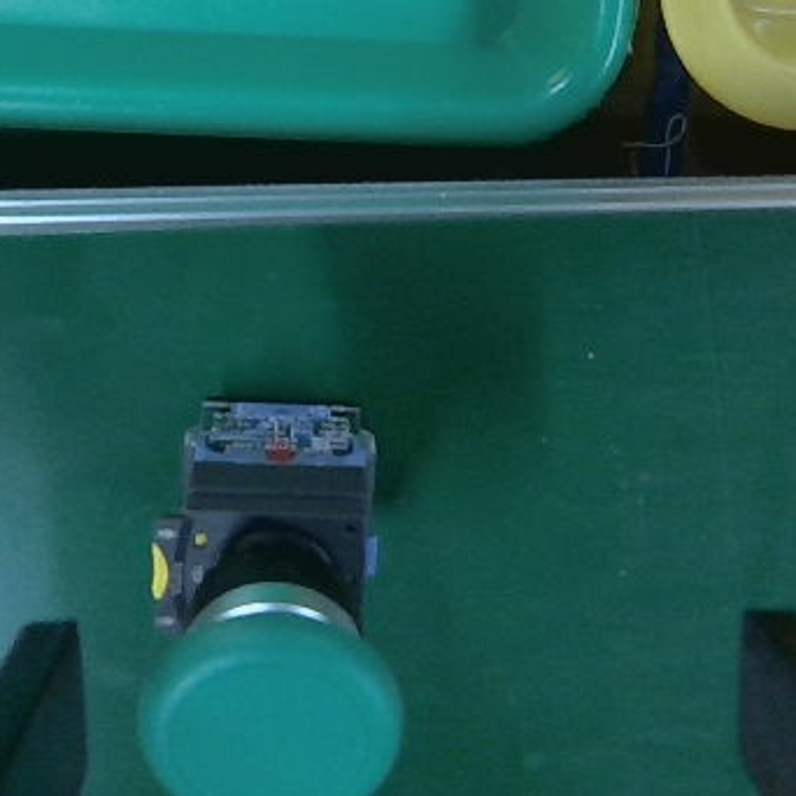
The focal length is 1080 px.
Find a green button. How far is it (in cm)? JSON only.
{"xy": [268, 708], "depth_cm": 16.6}
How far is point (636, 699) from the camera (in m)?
0.237
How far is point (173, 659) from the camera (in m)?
0.169
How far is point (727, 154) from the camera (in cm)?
27.4
